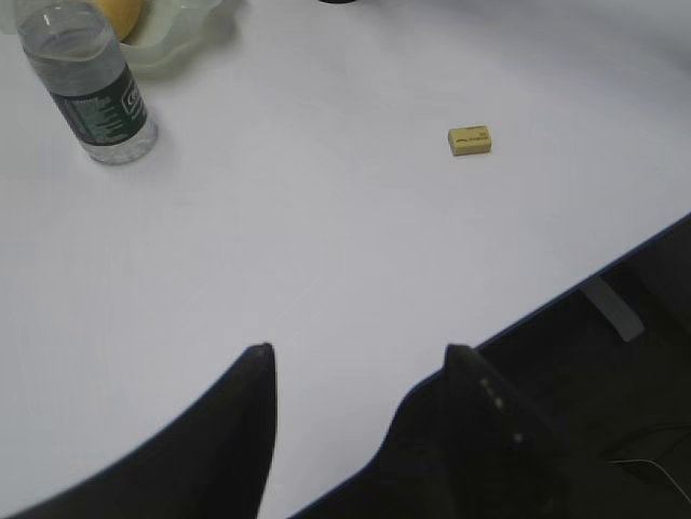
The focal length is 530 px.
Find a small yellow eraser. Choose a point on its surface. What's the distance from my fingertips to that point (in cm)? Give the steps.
Where the fingertips would meet: at (357, 396), depth: about 12.0 cm
Small yellow eraser: at (473, 140), depth: about 44.0 cm
Ahead = object depth - fingertip depth = 44.0 - 12.0 = 32.0 cm
Right of the fingertips: about 10.3 cm
Down from the fingertips: about -11.8 cm
Straight-line distance = sqrt(ahead^2 + right^2 + down^2) = sqrt(32.0^2 + 10.3^2 + (-11.8)^2) = 35.6 cm
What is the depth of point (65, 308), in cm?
36.8
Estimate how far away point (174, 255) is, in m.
0.391
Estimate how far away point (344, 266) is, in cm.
38.6
